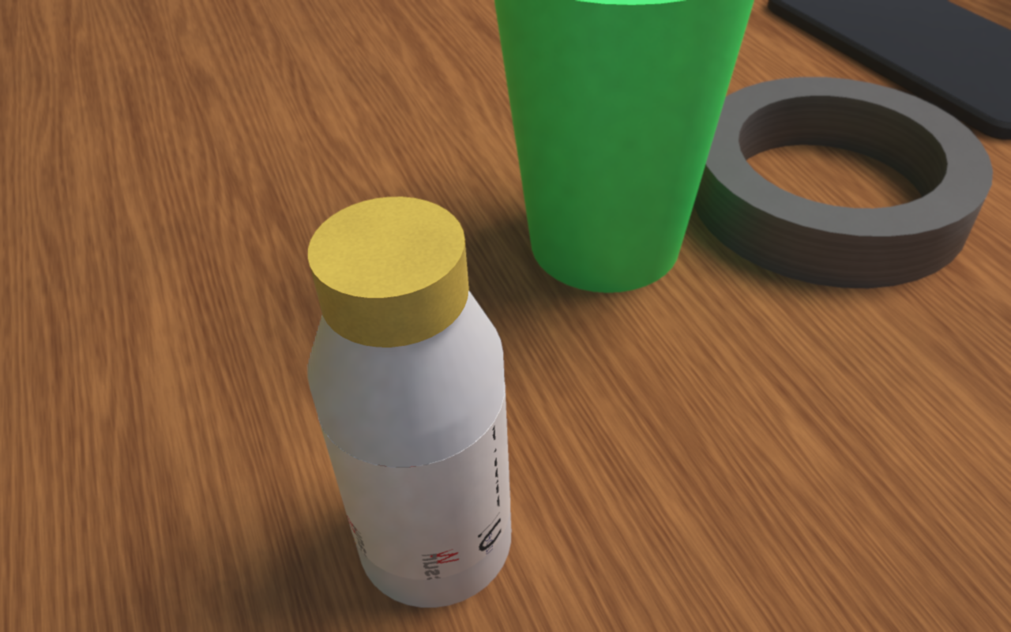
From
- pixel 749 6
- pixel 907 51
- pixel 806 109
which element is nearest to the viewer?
pixel 749 6

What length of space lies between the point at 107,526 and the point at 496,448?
12.6cm

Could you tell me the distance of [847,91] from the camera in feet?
1.155

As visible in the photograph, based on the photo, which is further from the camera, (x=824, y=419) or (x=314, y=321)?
(x=314, y=321)

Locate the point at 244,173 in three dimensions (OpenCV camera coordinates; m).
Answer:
(-0.112, -0.061, 0.365)

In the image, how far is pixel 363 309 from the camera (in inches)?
6.08

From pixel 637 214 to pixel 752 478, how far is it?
90 millimetres

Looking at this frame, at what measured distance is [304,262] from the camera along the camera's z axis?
32.2 cm

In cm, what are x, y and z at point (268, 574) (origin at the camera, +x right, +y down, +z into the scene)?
(-6.4, 7.0, 23.0)

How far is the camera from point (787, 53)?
1.394 ft

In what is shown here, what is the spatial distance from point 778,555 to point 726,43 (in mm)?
142

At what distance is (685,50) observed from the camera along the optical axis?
0.231 metres

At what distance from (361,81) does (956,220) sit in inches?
10.69

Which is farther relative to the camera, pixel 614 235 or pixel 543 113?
pixel 614 235

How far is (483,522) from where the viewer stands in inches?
8.06

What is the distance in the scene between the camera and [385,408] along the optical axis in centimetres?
16.8

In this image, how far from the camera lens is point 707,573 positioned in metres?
0.226

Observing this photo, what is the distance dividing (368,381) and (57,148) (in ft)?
0.961

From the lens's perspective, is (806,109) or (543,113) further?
(806,109)

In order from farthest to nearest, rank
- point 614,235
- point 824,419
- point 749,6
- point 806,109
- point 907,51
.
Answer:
point 907,51
point 806,109
point 614,235
point 824,419
point 749,6

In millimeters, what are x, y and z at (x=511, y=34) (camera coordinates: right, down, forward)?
(2, -82, 246)

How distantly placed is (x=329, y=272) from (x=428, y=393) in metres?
0.031

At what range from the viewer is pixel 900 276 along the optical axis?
30.0cm
